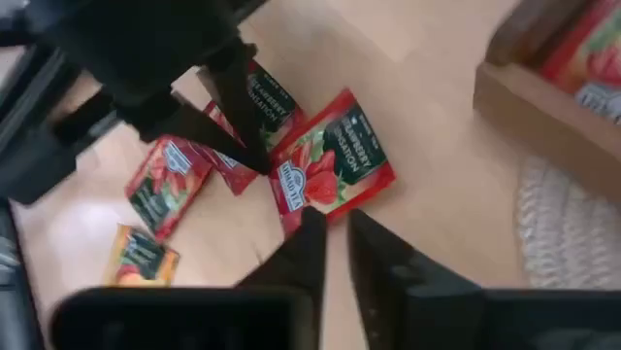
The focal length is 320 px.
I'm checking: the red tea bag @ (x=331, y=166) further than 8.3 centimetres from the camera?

Yes

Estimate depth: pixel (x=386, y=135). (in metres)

The depth of pixel (x=386, y=135) is 0.182 metres.

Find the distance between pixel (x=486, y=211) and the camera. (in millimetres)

Pixel (x=486, y=211) has a depth from the camera of 155 millimetres.

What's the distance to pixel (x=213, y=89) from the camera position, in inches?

Pixel (x=213, y=89) is at a depth of 6.9 inches.

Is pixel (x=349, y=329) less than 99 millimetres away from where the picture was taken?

No

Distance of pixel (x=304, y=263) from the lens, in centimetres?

Pixel (x=304, y=263) sits 6.6 centimetres from the camera.

